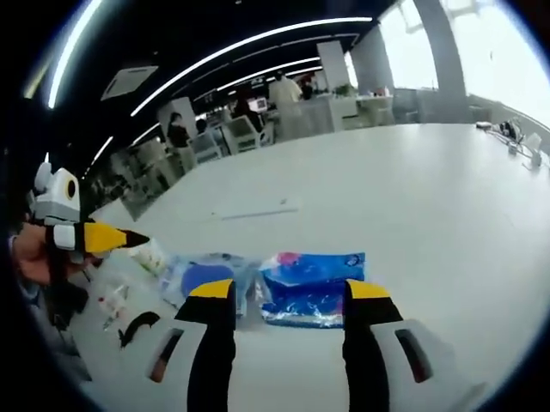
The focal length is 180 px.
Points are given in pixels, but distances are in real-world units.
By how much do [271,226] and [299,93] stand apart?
2548 mm

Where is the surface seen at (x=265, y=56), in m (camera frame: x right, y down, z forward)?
(-0.577, -4.223, 4.048)

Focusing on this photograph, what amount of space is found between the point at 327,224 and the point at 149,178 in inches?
199.13

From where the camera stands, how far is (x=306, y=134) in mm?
1430

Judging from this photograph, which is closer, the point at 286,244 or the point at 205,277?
the point at 205,277

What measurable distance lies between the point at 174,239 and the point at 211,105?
335.7 centimetres

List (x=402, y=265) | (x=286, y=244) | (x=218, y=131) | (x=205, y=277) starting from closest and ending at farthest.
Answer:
(x=402, y=265) → (x=205, y=277) → (x=286, y=244) → (x=218, y=131)

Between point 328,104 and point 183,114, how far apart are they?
497.5 centimetres

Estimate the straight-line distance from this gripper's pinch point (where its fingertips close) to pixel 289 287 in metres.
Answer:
0.089

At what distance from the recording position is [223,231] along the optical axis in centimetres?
38.2

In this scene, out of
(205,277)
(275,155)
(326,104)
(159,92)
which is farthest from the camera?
(159,92)

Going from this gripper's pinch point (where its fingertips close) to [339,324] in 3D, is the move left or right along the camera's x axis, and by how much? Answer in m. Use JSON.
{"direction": "right", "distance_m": 0.049}

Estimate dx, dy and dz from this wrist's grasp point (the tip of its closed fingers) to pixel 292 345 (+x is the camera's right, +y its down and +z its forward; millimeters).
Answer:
(-3, 107, 27)

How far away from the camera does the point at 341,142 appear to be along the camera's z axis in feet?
2.223

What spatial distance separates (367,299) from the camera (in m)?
0.075

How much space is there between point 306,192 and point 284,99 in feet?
7.667

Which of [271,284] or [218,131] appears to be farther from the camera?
[218,131]

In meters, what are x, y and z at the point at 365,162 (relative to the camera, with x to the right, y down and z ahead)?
(0.230, -0.108, 0.475)

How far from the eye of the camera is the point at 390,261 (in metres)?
0.209

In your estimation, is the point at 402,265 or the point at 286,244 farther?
the point at 286,244

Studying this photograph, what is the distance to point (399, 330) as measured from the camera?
0.142 ft

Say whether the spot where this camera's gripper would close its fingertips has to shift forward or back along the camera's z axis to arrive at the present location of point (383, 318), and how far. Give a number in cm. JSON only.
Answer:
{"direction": "back", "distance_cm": 7.2}

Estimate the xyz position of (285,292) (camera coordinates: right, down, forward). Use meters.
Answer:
(0.001, 0.113, 0.204)

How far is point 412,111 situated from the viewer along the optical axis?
6.099 ft

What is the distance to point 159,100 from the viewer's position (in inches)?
153.21

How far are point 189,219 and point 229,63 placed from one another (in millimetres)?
5315

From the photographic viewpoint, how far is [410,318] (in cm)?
13.4
